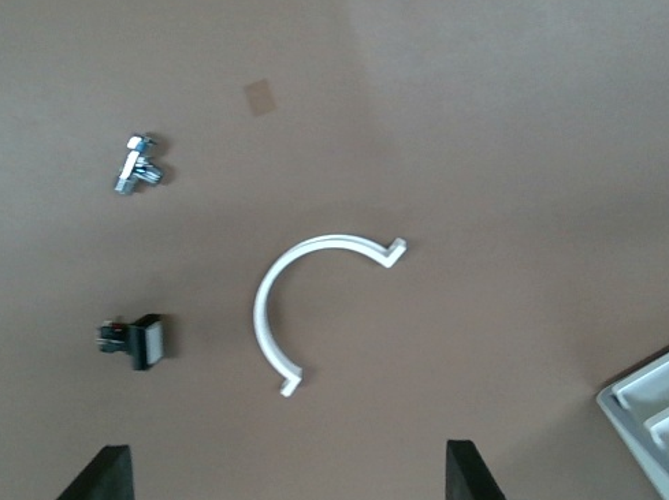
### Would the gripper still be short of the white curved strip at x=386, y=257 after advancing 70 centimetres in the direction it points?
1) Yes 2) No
2)

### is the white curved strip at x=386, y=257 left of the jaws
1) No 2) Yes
1)

